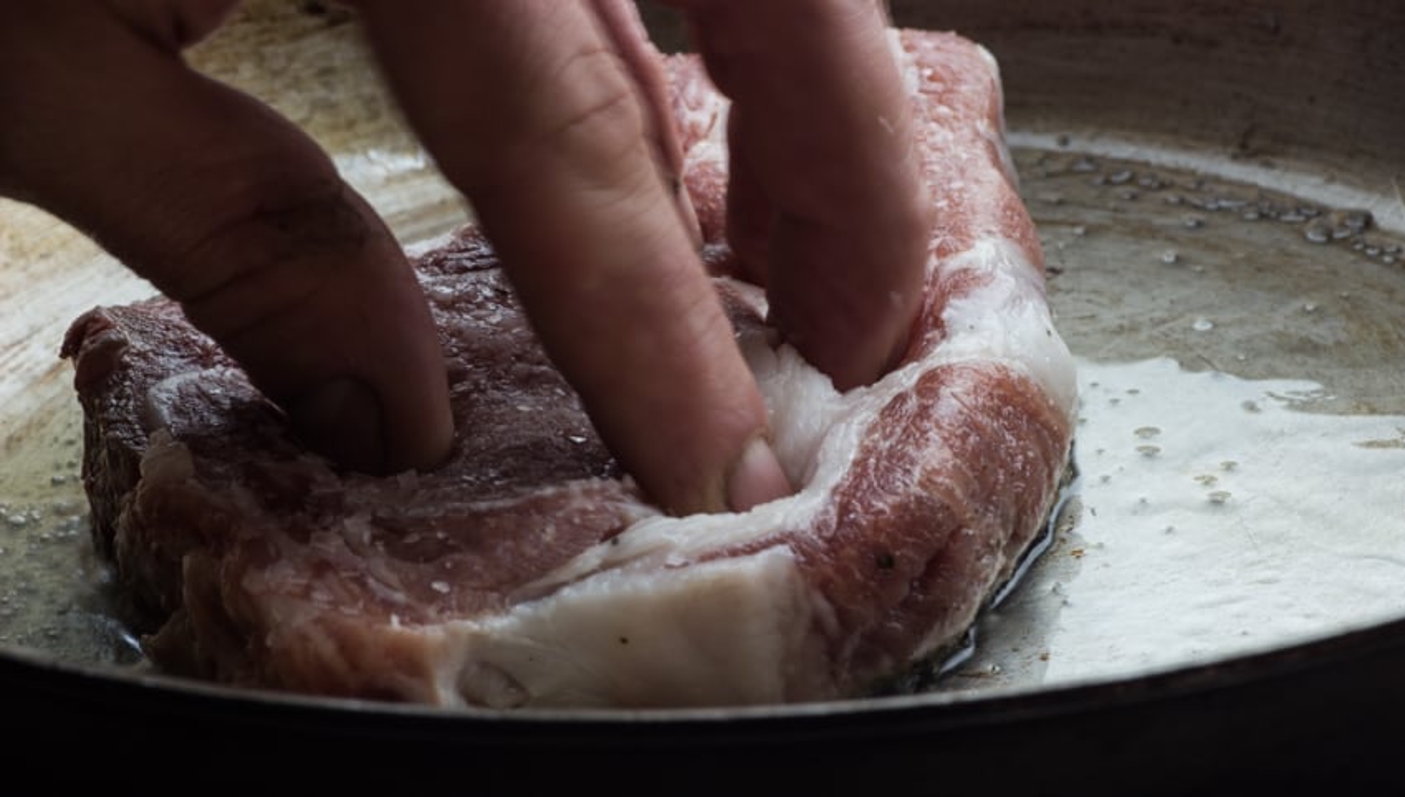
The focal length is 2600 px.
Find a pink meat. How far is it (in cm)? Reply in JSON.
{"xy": [568, 511], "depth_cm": 33.3}
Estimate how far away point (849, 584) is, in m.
0.325
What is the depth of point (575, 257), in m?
0.306
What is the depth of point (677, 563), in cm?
32.1
